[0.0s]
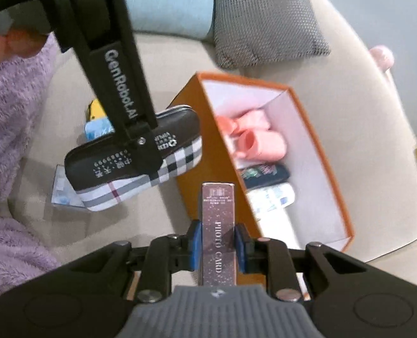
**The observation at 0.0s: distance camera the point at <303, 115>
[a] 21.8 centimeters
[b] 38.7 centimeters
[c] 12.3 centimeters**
b

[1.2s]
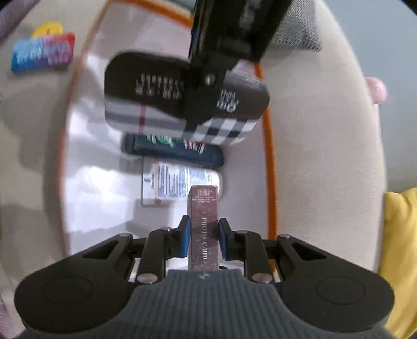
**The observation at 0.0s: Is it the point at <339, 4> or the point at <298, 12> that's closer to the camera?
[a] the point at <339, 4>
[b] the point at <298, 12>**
b

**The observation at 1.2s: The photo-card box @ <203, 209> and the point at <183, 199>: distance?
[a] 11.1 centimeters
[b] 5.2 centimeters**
a

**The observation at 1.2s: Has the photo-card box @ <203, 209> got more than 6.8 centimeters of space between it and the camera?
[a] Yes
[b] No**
a

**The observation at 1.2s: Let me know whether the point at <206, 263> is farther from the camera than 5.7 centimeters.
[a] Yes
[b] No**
a

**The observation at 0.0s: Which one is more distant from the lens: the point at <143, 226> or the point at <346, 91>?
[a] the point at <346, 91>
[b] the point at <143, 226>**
a

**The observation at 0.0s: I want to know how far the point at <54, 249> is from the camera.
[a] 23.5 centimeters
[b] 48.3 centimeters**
a

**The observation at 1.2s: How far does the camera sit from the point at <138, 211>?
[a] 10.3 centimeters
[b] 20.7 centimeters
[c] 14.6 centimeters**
b

